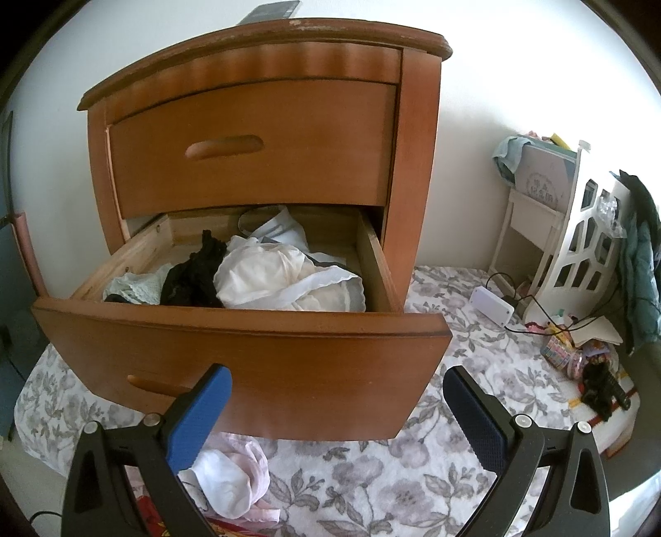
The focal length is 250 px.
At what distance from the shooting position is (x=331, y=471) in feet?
0.91

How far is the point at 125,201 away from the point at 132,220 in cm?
5.0

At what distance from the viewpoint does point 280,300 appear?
0.21 m

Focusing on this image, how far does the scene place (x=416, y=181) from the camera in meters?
0.26

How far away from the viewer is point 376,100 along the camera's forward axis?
0.696 feet

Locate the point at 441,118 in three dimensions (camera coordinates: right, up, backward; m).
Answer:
(0.280, 0.452, -0.508)

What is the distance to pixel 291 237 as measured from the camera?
0.35m

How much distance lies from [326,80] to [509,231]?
2.390 feet

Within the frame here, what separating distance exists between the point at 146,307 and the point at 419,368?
0.572ft

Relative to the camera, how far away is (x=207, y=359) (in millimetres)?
136

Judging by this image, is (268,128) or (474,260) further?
(474,260)

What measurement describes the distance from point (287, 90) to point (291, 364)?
0.26 metres

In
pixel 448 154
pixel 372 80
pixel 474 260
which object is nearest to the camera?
pixel 372 80

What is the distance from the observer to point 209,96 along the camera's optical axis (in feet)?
0.64

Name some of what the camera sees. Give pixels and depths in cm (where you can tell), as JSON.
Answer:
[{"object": "nightstand", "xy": [417, 165], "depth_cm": 24.8}, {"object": "white cut-out shelf", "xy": [587, 248]}, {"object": "grey-flowered sheet", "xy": [372, 488], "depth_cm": 25.6}]

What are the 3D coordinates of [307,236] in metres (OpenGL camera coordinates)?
(-0.044, 0.088, -0.405)

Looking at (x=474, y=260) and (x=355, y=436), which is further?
(x=474, y=260)

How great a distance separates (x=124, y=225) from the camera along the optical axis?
0.28 metres
